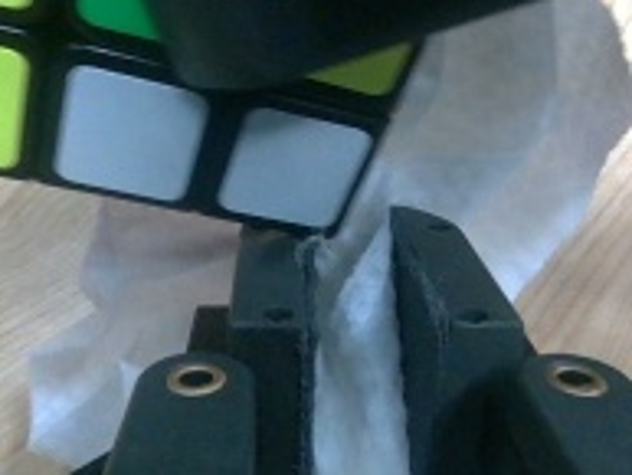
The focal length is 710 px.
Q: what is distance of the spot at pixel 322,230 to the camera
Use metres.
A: About 0.095 metres
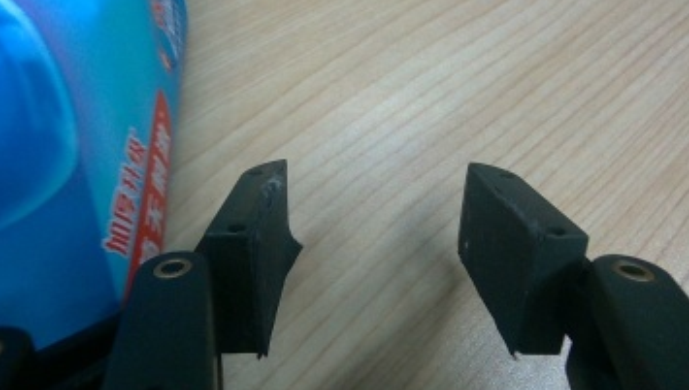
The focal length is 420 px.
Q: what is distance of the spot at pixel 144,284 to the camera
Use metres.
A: About 0.065 metres
